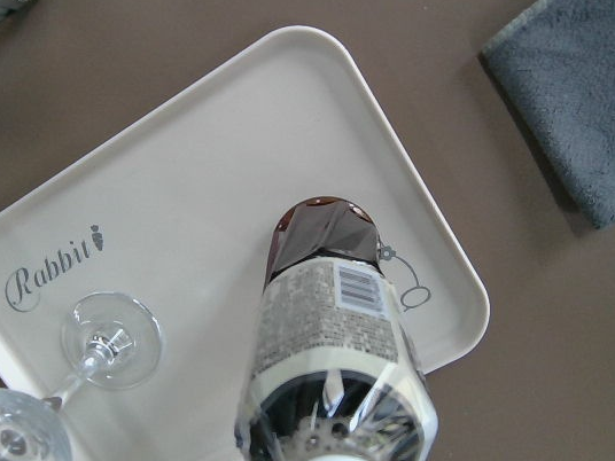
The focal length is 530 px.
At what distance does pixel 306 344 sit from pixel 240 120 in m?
0.179

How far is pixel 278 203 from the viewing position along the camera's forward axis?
324 mm

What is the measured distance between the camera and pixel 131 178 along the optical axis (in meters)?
0.327

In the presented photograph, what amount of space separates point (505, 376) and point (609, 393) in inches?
2.51

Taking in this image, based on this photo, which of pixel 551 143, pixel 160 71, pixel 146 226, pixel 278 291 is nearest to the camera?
pixel 278 291

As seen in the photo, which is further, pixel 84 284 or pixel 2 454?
pixel 84 284

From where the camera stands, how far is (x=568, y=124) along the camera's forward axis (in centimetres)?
28.9

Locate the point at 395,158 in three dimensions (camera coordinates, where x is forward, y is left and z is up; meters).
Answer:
(0.312, -0.051, 0.042)

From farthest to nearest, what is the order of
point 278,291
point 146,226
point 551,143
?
1. point 146,226
2. point 551,143
3. point 278,291

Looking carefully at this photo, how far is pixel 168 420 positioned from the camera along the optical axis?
0.367 m

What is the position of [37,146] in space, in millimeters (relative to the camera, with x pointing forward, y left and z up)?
(328, 171, 53)

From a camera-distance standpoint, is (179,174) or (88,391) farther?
(88,391)

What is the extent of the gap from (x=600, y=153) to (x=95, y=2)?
298mm

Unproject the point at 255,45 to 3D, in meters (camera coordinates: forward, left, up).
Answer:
(0.297, 0.030, 0.105)

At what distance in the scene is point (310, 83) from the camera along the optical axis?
12.01 inches

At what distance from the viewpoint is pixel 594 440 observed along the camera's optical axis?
346 mm

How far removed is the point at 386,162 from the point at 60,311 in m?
0.236

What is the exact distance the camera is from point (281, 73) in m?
0.305

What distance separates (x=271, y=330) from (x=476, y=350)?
0.629ft

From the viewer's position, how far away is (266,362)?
0.179 metres

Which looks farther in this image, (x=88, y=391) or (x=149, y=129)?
(x=88, y=391)

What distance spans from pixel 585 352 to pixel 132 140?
12.07 inches

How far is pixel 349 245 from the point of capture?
243mm
